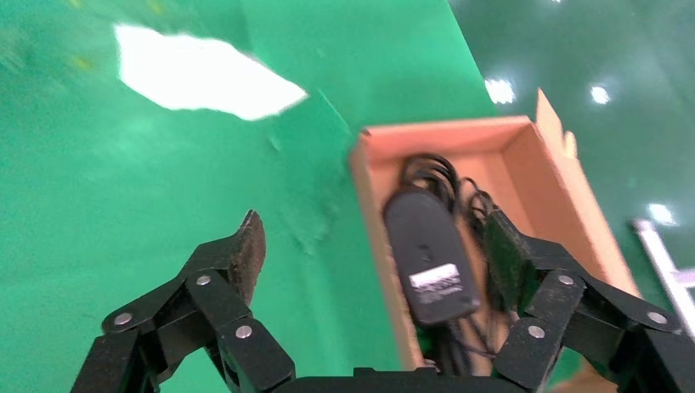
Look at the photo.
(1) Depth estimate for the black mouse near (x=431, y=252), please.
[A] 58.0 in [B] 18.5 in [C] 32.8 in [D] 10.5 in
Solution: D
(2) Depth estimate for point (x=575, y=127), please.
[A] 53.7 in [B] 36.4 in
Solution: A
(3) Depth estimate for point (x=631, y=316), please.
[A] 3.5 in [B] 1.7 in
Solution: A
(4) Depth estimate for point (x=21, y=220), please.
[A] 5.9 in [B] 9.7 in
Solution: B
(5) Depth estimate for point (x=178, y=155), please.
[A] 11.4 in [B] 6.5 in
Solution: A
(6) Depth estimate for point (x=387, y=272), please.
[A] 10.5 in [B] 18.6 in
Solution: A
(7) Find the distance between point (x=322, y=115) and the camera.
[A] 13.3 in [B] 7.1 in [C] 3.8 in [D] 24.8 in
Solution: A
